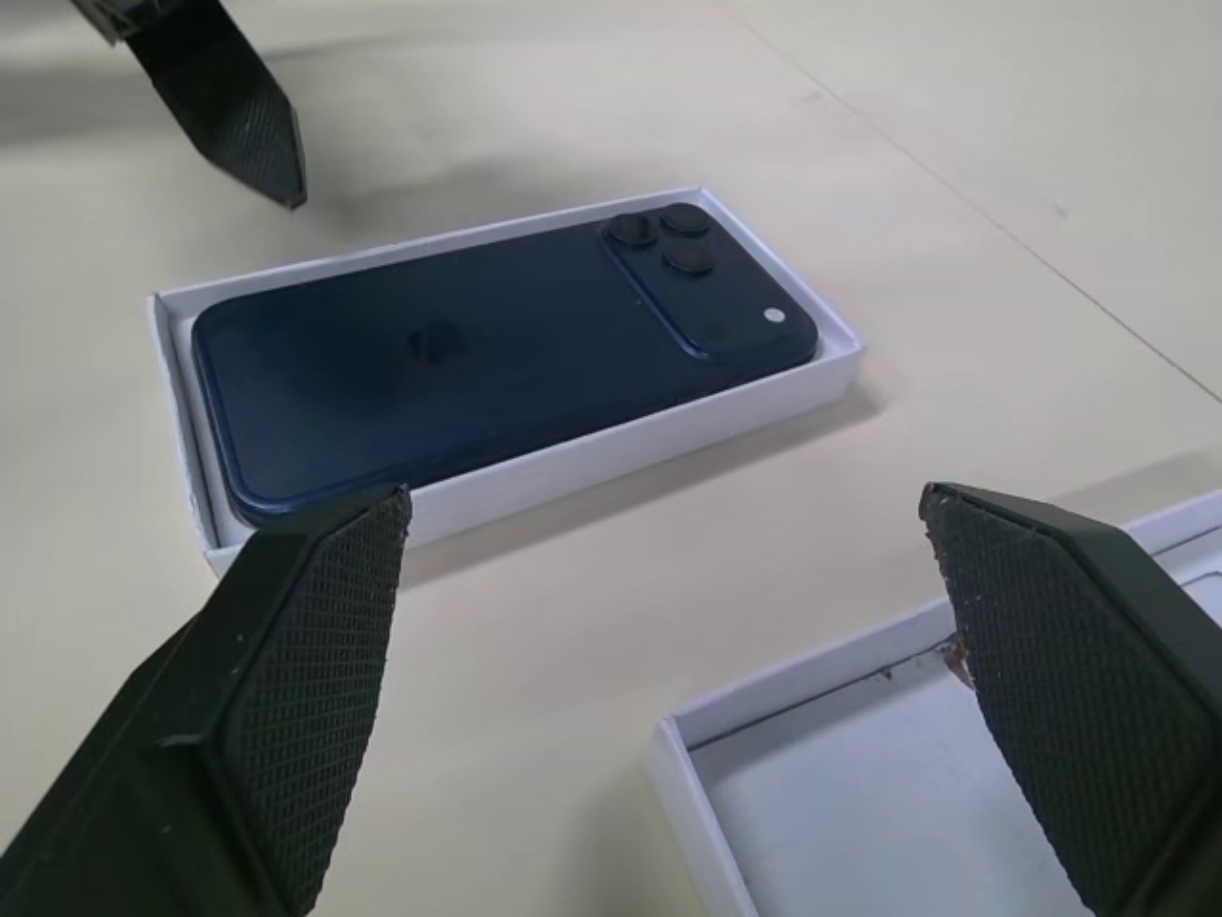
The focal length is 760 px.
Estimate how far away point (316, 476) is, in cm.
16.7
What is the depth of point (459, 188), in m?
0.278
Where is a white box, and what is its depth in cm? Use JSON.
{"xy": [455, 505], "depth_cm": 17.4}
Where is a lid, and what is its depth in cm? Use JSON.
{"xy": [1093, 654], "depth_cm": 6.7}
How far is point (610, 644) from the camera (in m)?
0.164
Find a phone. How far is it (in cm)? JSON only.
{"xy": [434, 367], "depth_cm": 19.1}
